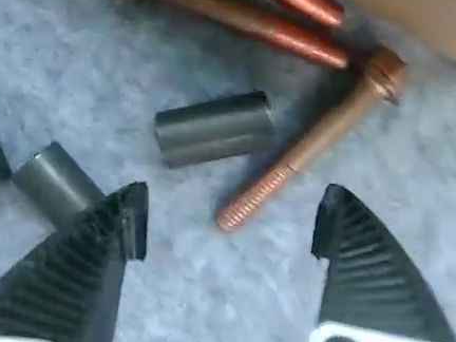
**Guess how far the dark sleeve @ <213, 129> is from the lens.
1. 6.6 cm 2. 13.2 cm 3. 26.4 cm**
2.

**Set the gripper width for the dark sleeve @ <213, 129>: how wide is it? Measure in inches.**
0.7 in

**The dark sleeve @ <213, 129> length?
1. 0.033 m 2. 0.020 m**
1.

